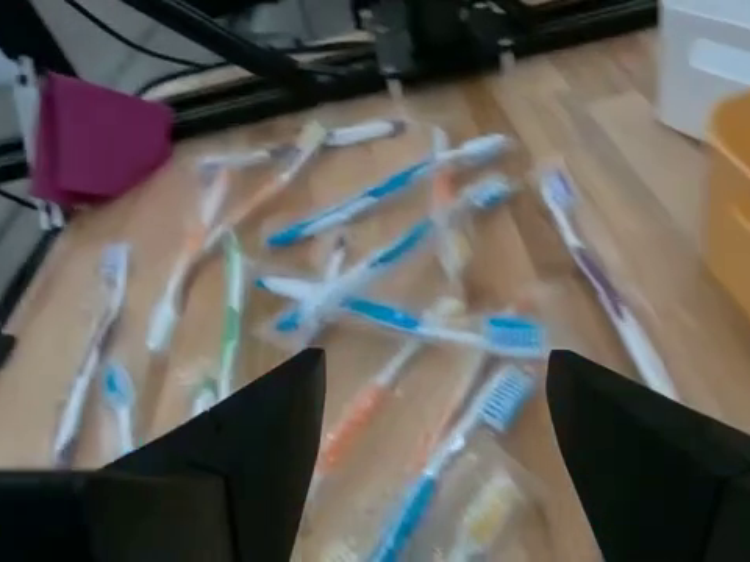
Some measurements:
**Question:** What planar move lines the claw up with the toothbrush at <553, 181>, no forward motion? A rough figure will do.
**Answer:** Right by 98 mm, up by 1 mm

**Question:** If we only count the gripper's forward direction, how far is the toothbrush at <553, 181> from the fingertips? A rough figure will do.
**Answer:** 242 mm

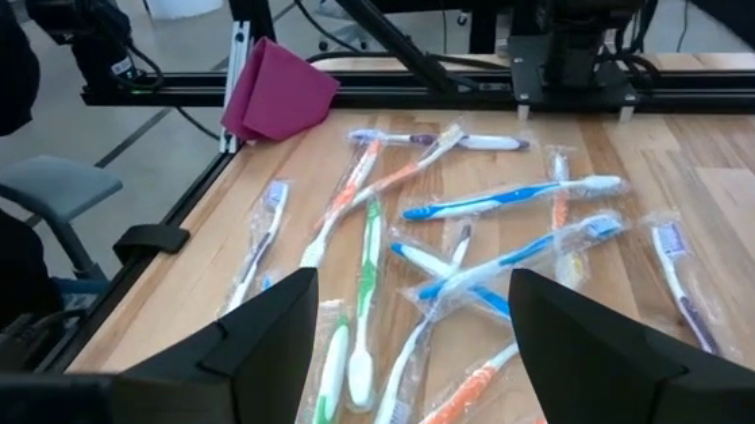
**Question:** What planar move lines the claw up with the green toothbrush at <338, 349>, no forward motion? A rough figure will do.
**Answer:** Left by 32 mm, down by 116 mm

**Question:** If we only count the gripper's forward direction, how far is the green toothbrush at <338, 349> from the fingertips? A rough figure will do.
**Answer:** 124 mm

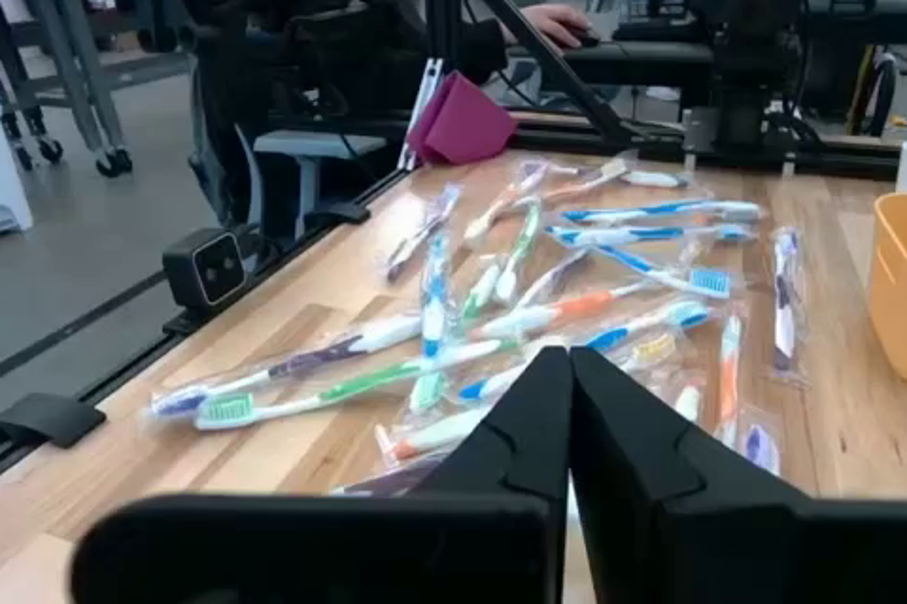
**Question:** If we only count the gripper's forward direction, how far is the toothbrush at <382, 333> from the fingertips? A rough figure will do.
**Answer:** 268 mm

